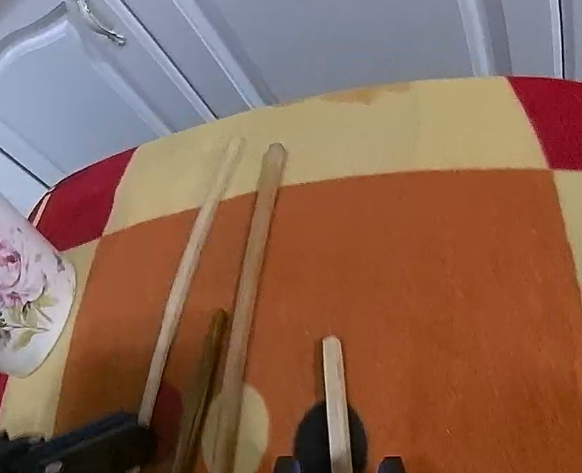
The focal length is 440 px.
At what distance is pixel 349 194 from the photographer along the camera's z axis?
19.7cm

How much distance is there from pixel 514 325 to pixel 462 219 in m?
0.05

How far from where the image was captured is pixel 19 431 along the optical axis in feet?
0.73

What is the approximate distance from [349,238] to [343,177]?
1.43 inches

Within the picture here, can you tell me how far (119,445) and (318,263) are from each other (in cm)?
11.1

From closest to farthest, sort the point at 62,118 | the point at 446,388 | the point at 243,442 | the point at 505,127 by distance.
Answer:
the point at 446,388, the point at 243,442, the point at 505,127, the point at 62,118

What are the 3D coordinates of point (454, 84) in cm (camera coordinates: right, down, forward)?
(8.2, -8.5, 21.3)

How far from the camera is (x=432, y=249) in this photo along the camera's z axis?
16.2 cm

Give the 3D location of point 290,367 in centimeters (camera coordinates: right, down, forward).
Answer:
(0.0, 4.9, 16.0)

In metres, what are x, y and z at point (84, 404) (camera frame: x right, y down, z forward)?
(-0.113, 0.082, 0.203)

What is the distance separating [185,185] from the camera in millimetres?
264

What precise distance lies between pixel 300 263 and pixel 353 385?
0.200ft

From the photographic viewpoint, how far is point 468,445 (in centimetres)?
11.5

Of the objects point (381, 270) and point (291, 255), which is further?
point (291, 255)

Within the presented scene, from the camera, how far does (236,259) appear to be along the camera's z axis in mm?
206

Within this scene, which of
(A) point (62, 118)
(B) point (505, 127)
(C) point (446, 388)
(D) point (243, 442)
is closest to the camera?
(C) point (446, 388)

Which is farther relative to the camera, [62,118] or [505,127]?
[62,118]

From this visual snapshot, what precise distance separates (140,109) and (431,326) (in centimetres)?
58.3

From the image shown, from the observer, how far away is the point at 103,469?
0.461 feet

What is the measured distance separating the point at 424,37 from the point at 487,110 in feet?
0.94

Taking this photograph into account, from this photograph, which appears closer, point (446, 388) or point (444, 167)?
point (446, 388)

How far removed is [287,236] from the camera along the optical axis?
0.20 metres

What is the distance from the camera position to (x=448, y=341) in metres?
0.14
